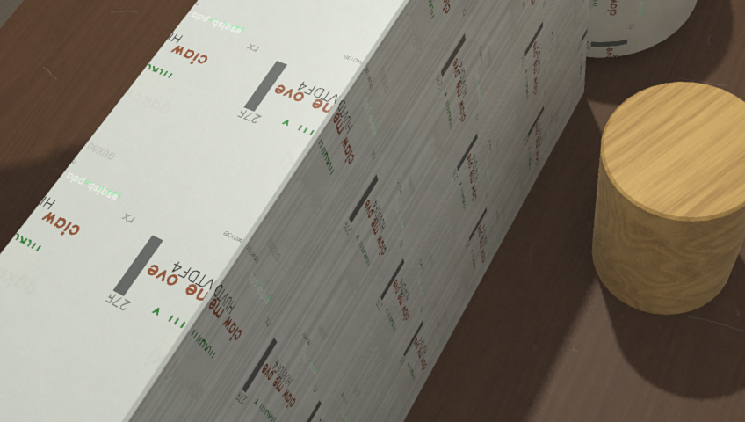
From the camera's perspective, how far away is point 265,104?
0.209 m

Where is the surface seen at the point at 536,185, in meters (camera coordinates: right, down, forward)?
(0.071, -0.011, 0.398)

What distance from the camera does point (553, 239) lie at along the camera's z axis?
38.4 centimetres

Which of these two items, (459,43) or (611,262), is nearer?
(459,43)

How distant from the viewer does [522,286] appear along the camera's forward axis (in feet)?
1.236

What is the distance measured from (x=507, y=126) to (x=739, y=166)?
0.260 feet

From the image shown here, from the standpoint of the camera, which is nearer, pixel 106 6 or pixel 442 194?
pixel 442 194

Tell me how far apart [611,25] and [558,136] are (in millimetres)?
53

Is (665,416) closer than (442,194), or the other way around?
(442,194)

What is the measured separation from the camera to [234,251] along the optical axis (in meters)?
0.192

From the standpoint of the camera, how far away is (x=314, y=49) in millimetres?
215

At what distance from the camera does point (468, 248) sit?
13.60 inches

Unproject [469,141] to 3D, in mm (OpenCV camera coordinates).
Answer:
(32, -23, 298)

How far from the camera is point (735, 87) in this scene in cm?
40.5

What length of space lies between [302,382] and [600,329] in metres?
0.157

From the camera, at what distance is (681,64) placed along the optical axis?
41.6cm

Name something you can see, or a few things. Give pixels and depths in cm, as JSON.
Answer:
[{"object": "cylinder", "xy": [670, 197], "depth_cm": 29.7}]

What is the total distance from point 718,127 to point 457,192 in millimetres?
90
